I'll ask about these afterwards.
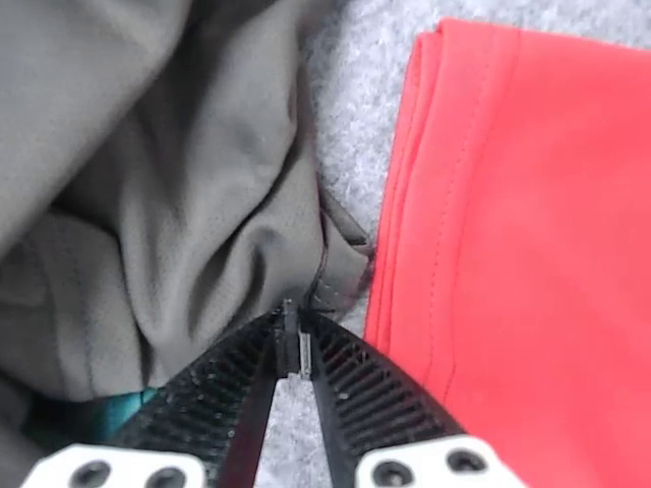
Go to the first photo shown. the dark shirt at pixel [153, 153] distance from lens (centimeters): 11.0
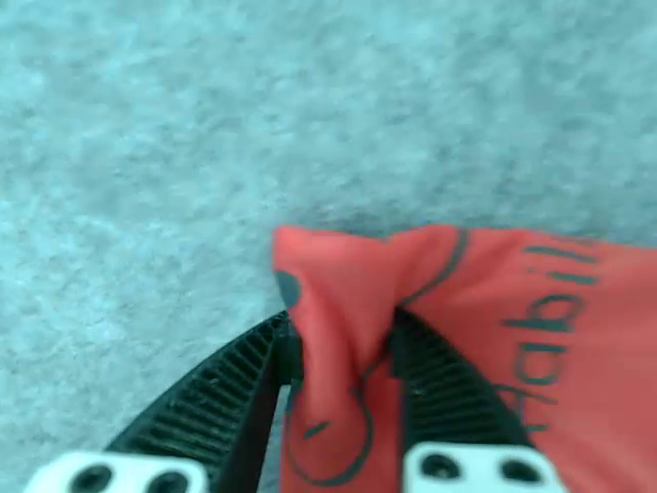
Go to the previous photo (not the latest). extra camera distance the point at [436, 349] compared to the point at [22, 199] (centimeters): 3.7
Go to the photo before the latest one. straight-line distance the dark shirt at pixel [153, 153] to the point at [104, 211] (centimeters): 1.8
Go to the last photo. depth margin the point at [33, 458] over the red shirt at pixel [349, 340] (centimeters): 2.3
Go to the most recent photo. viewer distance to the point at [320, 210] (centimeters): 13.2
